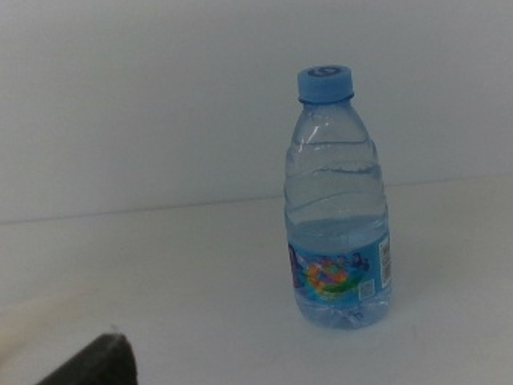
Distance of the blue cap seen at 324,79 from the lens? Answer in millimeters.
roughly 390 mm
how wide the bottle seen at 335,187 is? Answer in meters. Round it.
roughly 0.06 m
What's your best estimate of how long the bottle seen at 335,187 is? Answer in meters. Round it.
roughly 0.16 m
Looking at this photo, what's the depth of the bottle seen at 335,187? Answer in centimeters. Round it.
roughly 41 cm
